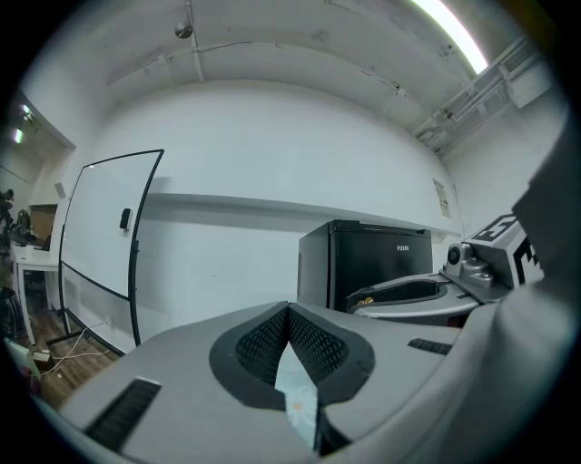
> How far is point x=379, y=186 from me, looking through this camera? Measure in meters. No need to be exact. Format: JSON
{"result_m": 1.02}
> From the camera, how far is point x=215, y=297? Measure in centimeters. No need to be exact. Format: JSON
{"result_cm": 77}
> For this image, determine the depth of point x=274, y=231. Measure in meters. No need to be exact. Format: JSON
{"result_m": 0.93}
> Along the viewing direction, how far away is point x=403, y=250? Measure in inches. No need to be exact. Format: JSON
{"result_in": 12}
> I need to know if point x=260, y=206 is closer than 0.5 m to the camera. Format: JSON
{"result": false}
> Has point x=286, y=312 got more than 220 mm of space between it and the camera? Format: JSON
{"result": false}
